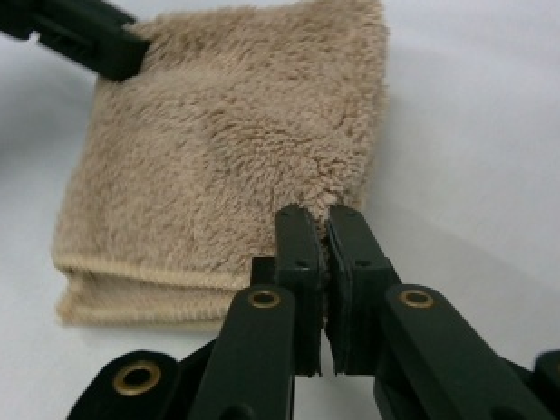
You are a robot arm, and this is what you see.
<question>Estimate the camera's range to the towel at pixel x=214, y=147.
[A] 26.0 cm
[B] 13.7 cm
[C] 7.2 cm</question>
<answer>B</answer>
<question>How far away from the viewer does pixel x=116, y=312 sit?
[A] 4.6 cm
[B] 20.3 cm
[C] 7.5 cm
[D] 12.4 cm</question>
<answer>D</answer>
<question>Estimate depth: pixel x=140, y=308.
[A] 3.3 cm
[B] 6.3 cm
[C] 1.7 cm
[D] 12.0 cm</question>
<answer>D</answer>
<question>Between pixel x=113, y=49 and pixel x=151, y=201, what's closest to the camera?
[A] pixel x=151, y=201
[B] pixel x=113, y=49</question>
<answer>A</answer>
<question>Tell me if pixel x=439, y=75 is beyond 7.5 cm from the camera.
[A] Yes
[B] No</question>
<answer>A</answer>
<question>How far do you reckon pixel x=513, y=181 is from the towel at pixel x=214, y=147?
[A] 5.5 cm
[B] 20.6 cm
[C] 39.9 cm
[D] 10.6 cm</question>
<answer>D</answer>
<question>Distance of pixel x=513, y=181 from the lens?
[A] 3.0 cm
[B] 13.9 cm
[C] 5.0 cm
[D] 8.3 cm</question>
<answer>B</answer>
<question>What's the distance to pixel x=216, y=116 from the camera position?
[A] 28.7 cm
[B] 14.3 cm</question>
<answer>B</answer>
